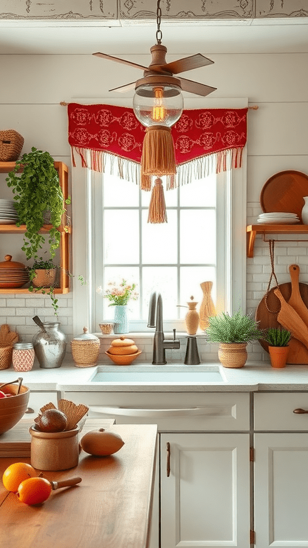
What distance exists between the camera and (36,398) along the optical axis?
116 inches

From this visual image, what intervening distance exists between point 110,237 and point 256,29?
1.51 meters

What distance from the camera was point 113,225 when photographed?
148 inches

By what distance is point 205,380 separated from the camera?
10.9 ft

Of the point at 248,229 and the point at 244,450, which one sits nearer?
the point at 244,450

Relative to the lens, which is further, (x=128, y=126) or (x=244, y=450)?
(x=128, y=126)

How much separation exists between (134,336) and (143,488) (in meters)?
2.17

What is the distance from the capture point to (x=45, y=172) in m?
3.21

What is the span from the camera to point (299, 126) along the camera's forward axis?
3.60 metres

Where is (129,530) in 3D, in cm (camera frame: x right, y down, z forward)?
(-5, 56, 124)

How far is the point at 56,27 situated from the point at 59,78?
406 mm

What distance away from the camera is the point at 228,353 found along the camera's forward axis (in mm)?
3331

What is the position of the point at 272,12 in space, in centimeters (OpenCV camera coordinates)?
(64, -141, 314)

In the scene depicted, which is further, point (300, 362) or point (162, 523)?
point (300, 362)

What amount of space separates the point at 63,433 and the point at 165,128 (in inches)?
44.7

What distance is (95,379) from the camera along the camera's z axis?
334cm

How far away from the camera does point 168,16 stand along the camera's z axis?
317 centimetres

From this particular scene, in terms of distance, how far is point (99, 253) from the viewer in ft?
12.3

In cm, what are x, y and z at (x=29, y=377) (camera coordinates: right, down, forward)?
(-67, 56, 307)

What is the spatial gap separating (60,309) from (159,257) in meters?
0.72

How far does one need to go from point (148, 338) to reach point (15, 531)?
7.96 feet
